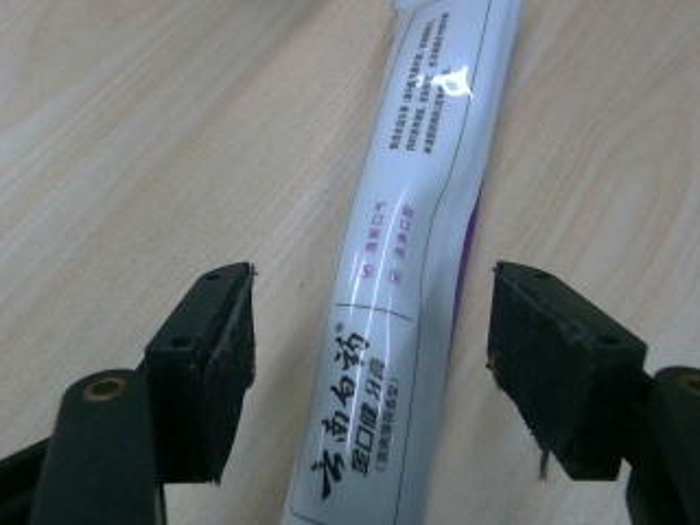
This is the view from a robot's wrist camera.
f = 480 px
(1) From this vantage point, how far off is the tube at column 403, row 285?
[A] 4.3 cm [B] 10.6 cm [C] 6.8 cm [D] 16.6 cm
Solution: [B]
(2) What distance is there between the tube at column 403, row 285 and point column 335, row 224?
[A] 7.4 cm [B] 4.2 cm
Solution: [B]
(3) Compute the depth difference, point column 617, row 173 minus point column 462, row 123.
[A] 1.5 cm [B] 2.7 cm
Solution: [B]
(4) In this picture, how far from the camera is point column 335, row 224?
[A] 14.1 cm [B] 29.2 cm [C] 60.3 cm
Solution: [A]
(5) How big is the depth gap between point column 611, row 103 and point column 337, row 296?
[A] 9.2 cm [B] 5.0 cm
Solution: [B]
